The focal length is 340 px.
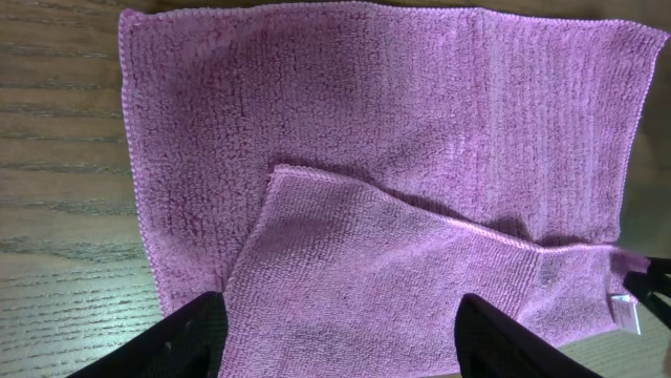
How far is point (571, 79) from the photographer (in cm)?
22.1

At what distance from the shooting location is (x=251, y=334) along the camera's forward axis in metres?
0.163

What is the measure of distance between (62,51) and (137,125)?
0.035 m

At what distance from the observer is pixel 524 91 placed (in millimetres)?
210

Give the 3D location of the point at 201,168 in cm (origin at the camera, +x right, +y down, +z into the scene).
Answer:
(-6.0, -0.9, 14.9)

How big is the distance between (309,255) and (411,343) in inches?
3.51

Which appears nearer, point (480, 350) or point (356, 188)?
point (480, 350)

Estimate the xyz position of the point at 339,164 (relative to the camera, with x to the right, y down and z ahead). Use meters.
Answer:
(0.001, -0.013, 0.172)

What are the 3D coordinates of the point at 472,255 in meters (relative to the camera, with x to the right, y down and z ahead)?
(0.082, 0.040, 0.209)

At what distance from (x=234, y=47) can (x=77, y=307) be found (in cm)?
12.7

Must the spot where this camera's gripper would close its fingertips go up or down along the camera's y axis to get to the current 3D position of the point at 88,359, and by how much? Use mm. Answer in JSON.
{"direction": "down", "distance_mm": 38}

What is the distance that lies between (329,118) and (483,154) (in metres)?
0.100

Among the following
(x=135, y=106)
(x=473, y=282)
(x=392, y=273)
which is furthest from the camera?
(x=473, y=282)

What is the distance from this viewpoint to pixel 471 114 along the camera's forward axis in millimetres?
198

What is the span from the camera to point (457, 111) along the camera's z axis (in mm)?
195

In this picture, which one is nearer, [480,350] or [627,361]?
[480,350]

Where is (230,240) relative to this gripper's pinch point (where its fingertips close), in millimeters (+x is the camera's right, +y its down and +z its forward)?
(-49, -10, 61)

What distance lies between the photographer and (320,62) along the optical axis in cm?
16.2

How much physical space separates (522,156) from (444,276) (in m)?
0.092

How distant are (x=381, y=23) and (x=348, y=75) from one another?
0.104 ft

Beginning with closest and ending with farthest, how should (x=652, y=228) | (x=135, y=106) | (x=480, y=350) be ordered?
(x=480, y=350)
(x=135, y=106)
(x=652, y=228)

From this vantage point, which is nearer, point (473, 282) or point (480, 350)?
point (480, 350)

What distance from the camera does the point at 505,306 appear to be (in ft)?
0.731

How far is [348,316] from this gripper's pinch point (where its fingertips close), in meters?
0.095

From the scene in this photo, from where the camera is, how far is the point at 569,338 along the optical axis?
0.253 meters

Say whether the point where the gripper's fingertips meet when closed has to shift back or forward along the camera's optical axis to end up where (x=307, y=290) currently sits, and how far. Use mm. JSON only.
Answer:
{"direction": "forward", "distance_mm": 75}

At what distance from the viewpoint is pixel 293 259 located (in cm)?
16.4
